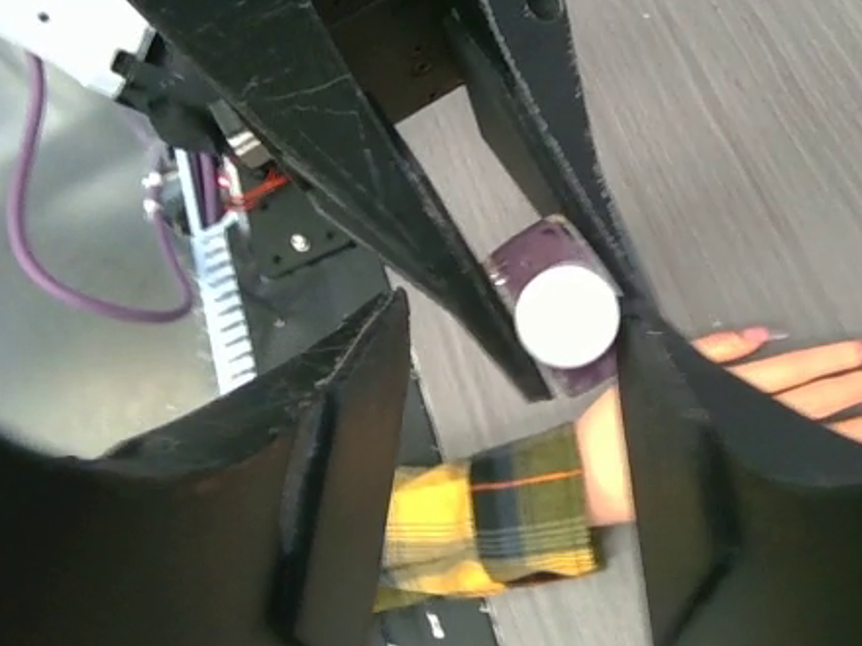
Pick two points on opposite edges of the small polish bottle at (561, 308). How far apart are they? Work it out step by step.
True size ≈ 1.7 cm
Edges: (519, 337), (609, 277)
Size in the image = sqrt((609 - 519)^2 + (337 - 277)^2) = 108 px
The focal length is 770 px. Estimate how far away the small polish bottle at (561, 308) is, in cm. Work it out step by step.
Depth = focal length * true size / size in the image = 770 * 1.7 / 108 = 12.1 cm
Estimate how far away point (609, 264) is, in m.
0.165
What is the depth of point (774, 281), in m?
0.425
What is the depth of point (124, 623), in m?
0.052
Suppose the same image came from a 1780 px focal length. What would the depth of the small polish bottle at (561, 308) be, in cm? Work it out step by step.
Depth = focal length * true size / size in the image = 1780 * 1.7 / 108 = 28.0 cm
